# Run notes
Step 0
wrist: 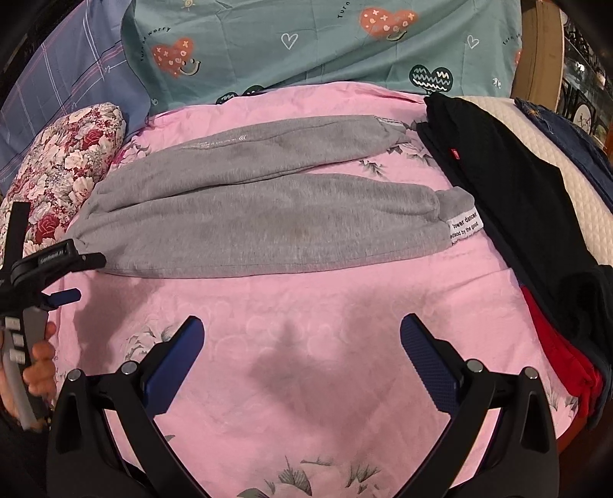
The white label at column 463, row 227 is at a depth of 248 mm.
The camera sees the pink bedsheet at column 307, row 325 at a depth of 216 mm.
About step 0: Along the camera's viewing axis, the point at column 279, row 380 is 178 mm out.
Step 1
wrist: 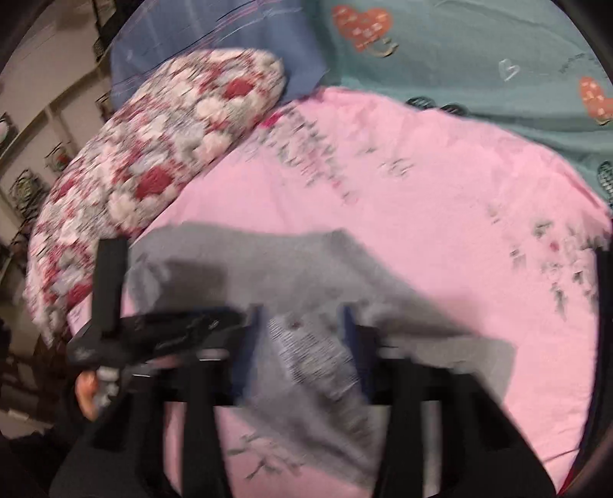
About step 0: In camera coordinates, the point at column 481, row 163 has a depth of 307 mm.
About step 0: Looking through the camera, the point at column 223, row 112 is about 498 mm away.
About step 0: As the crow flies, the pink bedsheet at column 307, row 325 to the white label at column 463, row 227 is 226 mm.
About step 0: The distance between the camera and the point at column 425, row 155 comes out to 384 mm.
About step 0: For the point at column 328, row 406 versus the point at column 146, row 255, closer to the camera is the point at column 328, row 406.
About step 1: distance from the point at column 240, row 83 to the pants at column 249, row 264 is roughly 423 mm
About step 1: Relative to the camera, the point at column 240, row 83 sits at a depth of 423 mm.
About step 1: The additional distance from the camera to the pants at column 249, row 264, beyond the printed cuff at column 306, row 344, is 65 mm.
